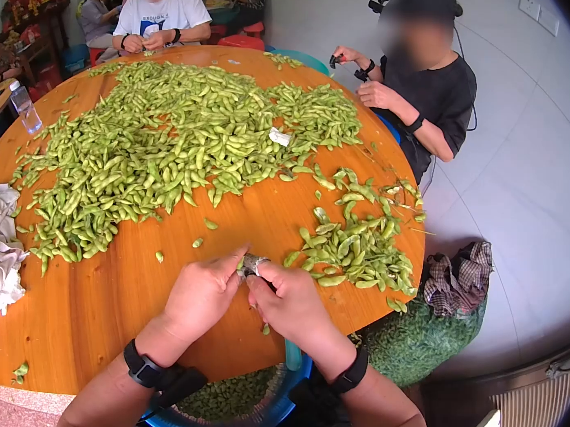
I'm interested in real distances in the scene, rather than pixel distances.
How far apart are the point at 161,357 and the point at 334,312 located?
9.95 inches

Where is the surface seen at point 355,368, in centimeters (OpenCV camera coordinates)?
(8.8, 17.3, 23.8)

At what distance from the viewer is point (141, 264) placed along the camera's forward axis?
32.8 cm

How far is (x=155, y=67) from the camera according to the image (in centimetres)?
62.6

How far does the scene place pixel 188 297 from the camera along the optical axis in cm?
24.6

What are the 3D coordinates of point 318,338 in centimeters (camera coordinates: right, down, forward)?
(3.9, 12.9, 23.8)

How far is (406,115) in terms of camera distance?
2.151 feet

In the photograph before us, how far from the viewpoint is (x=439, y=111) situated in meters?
0.648

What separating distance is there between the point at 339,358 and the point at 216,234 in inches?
10.27

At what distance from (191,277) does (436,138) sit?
30.64 inches

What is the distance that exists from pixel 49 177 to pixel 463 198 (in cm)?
134.1

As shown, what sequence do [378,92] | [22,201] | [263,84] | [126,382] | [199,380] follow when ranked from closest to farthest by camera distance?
[126,382] → [199,380] → [22,201] → [378,92] → [263,84]

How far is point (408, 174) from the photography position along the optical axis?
59.4 cm

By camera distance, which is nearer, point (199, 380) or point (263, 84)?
point (199, 380)

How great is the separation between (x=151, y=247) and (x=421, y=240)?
51.9 centimetres

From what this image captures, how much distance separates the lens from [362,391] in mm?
234

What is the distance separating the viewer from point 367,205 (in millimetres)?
484

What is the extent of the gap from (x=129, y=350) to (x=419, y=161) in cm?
98.9

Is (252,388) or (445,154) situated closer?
(252,388)

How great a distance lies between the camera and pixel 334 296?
0.372 meters

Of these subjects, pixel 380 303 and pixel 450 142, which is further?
pixel 450 142

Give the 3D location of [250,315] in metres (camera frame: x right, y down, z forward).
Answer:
(-0.045, 0.142, 0.328)

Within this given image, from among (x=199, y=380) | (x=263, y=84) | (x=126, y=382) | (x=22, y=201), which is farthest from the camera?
(x=263, y=84)
